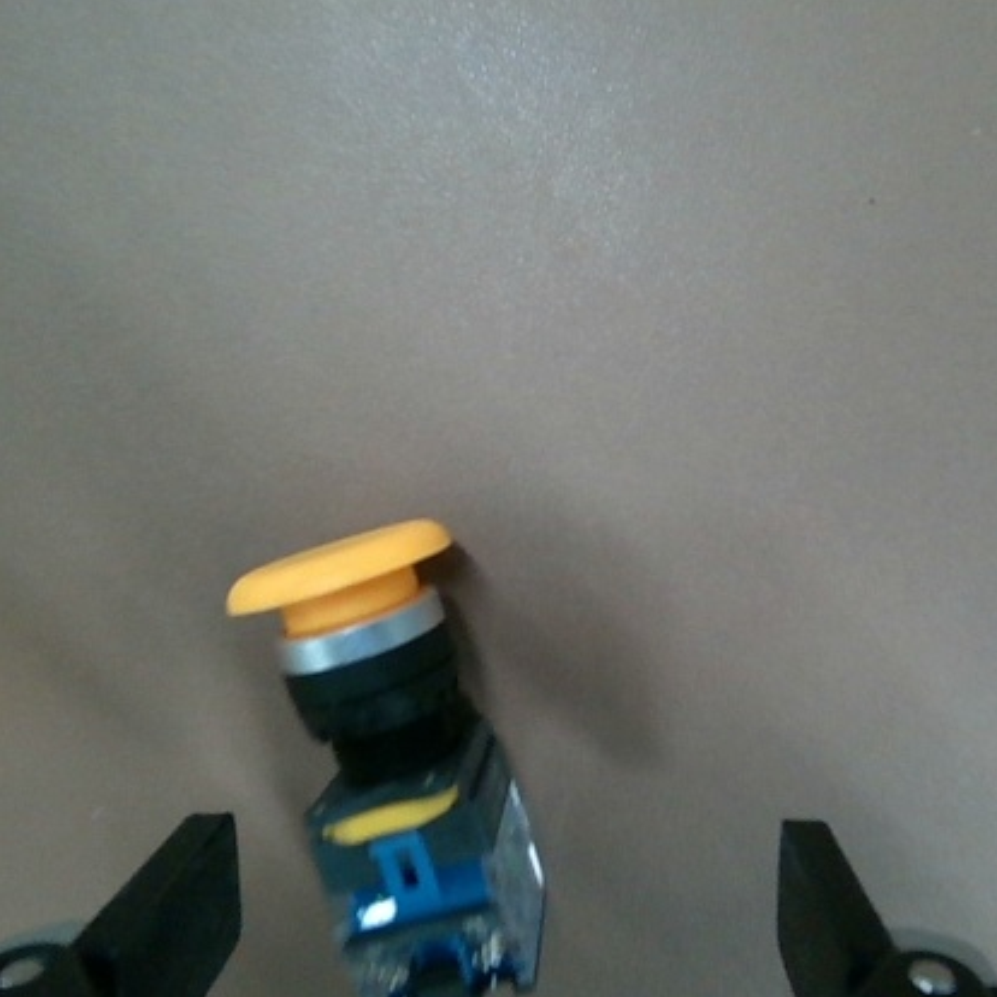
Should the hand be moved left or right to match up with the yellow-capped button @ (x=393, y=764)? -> left
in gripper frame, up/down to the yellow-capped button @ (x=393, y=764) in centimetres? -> 1.8 cm up
